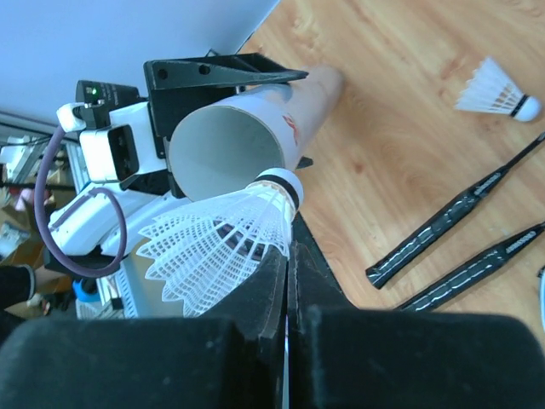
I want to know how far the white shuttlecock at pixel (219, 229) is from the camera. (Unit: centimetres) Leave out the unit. 14.5
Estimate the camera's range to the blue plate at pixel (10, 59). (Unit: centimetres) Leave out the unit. Not in frame.
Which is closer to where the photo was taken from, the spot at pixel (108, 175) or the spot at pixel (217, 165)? spot at pixel (217, 165)
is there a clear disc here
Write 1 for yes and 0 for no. 0
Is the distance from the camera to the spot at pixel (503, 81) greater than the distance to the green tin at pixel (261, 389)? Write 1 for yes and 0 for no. No green tin in this image.
